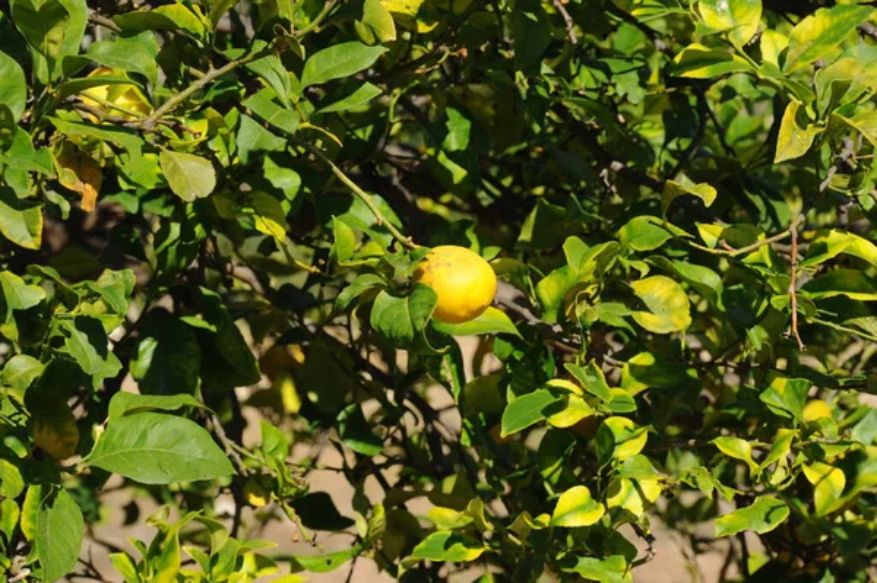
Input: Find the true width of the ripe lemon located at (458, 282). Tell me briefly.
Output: Best guess: 0.2 feet.
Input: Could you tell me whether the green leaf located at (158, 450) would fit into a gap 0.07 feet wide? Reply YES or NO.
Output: NO
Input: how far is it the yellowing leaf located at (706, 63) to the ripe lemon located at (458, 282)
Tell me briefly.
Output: Approximately 1.0 feet.
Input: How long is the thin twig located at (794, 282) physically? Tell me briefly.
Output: Somewhere around 0.4 feet.
